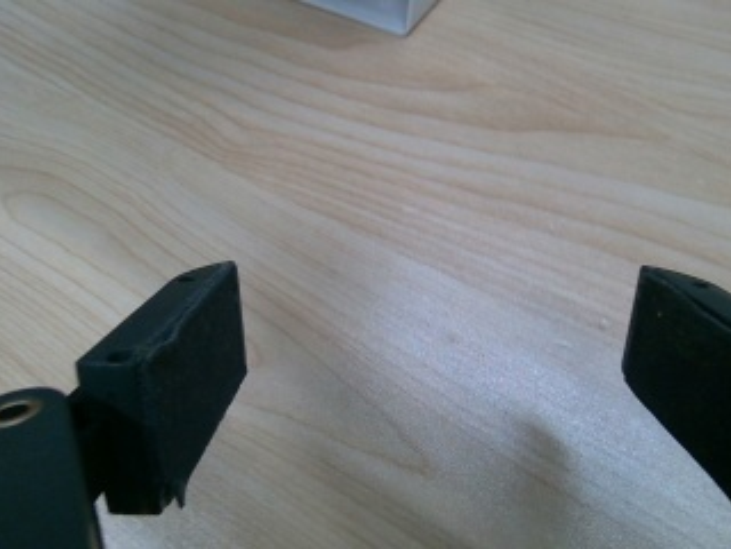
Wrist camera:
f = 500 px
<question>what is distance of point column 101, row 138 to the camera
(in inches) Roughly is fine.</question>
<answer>approximately 7 inches</answer>
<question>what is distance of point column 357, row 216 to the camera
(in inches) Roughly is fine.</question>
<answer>approximately 6 inches</answer>
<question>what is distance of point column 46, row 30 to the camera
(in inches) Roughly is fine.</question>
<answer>approximately 8 inches</answer>
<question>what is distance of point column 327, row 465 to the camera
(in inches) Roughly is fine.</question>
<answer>approximately 5 inches</answer>
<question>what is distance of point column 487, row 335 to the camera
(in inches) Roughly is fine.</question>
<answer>approximately 5 inches</answer>
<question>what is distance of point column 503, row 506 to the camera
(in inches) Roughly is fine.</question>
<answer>approximately 4 inches</answer>
